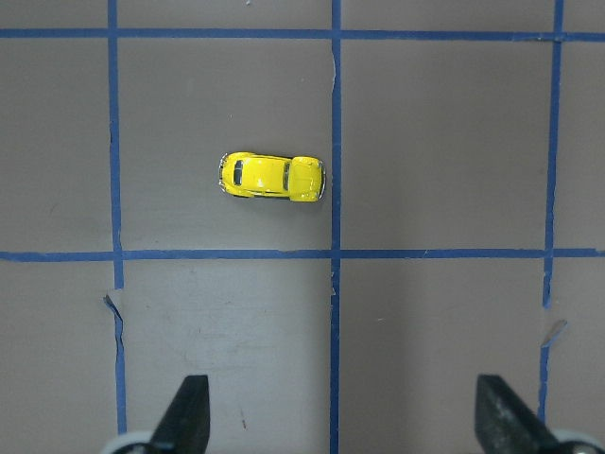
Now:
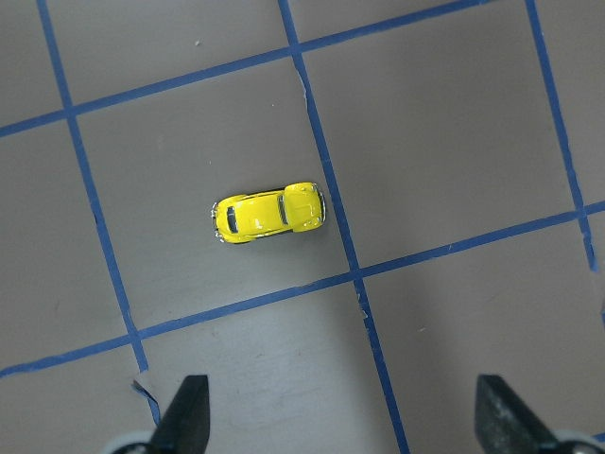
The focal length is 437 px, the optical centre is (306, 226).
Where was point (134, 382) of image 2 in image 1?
[107, 296]
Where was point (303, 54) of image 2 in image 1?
[342, 41]
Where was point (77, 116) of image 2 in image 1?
[118, 39]
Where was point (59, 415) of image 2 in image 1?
[28, 309]
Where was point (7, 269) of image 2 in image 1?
[15, 161]
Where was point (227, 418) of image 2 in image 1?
[183, 352]
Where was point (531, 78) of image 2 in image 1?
[539, 121]
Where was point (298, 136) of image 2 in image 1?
[317, 114]
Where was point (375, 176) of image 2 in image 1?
[377, 170]
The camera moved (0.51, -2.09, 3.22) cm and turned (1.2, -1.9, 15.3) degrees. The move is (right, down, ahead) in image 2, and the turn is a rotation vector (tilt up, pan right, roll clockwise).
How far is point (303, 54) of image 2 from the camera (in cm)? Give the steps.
Match in image 1: (342, 41)
Lens distortion: small
Without the rotation = (342, 41) rotated by (-1.2, 1.9, -15.3) degrees = (307, 47)
Disparity in y = 47 - 54 = -7 px, too small to triangulate
Depth by eye ≈ 45.0 cm
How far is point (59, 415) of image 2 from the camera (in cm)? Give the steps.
Match in image 1: (28, 309)
Lens distortion: small
Without the rotation = (28, 309) rotated by (-1.2, 1.9, -15.3) degrees = (78, 384)
Disparity in y = 384 - 415 = -31 px
Pixels from centre = 384 - 226 = 158 px
Depth = (focal length * move down - pixels from centre * move ahead) / disparity = (437 * (-2.09) - 158 * 3.22) / (-31) = (-913.33 - 508.76) / (-31) = -1422.09 / (-31) = 45.9 cm
